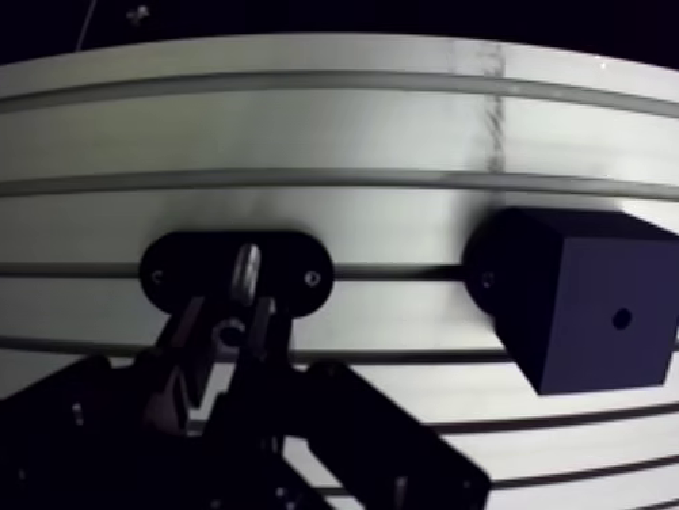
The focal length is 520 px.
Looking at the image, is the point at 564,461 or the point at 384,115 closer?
the point at 384,115

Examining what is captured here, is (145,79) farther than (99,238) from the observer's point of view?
No

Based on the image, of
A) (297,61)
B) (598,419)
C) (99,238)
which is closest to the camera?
(297,61)

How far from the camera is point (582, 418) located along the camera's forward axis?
1.012ft

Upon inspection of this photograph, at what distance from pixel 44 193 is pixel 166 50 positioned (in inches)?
4.28

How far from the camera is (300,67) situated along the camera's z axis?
24.7 centimetres

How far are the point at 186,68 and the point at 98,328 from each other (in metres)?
0.16

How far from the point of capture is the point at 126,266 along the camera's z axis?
279 millimetres

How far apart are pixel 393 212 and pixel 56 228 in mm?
191

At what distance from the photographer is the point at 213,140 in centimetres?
25.6

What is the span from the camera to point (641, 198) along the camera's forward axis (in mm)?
268

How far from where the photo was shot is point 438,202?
0.27 m

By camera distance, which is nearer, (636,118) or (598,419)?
(636,118)

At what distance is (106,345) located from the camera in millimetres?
291

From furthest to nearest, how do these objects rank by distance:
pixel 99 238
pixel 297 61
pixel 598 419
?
1. pixel 598 419
2. pixel 99 238
3. pixel 297 61

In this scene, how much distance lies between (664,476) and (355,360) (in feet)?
0.89

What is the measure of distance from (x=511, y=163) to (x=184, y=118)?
17.1 centimetres

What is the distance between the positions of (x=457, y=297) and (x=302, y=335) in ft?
0.29

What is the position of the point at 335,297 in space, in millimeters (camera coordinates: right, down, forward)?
(-2, 23, 280)

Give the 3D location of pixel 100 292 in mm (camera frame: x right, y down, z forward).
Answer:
(-138, 21, 278)

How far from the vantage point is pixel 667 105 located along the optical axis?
25.5 cm

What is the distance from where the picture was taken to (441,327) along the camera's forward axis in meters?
0.28

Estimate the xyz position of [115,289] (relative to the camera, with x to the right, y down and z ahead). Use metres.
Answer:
(-0.127, 0.019, 0.277)
